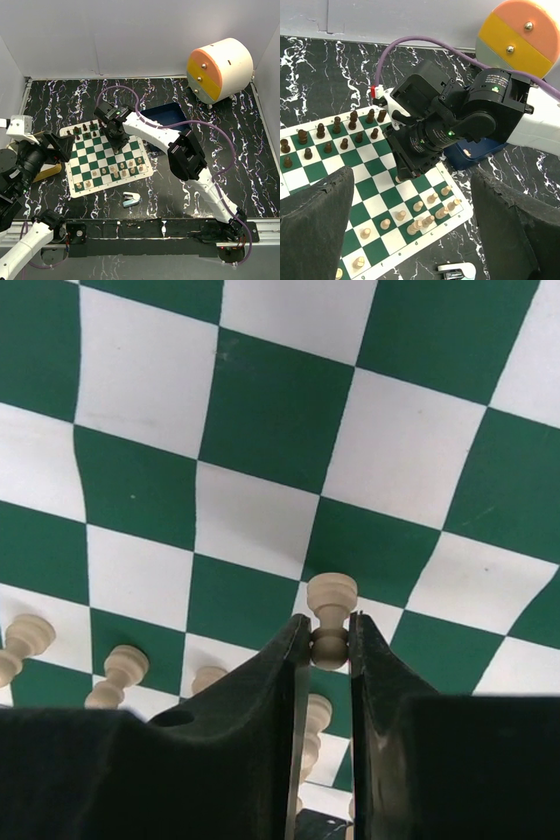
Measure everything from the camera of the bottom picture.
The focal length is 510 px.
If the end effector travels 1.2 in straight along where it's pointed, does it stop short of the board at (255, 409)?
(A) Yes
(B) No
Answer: (A)
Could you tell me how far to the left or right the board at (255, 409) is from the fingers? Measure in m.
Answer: Left: 0.019 m.
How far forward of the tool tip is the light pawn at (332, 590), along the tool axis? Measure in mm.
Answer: 15 mm.
